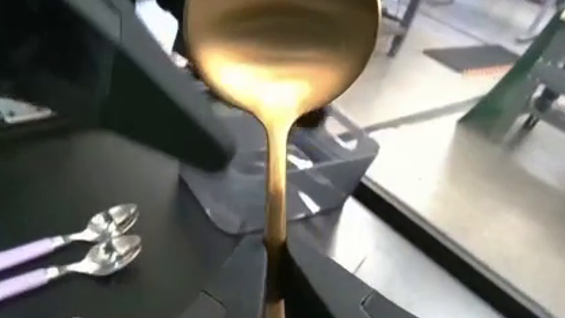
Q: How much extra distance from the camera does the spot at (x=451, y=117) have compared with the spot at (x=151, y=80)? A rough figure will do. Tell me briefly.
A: Something like 283 cm.
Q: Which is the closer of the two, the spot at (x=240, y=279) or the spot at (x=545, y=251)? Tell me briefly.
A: The spot at (x=240, y=279) is nearer the lens.
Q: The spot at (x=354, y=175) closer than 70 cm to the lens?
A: yes
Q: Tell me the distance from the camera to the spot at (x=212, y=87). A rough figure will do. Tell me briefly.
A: It's roughly 10 cm from the lens.
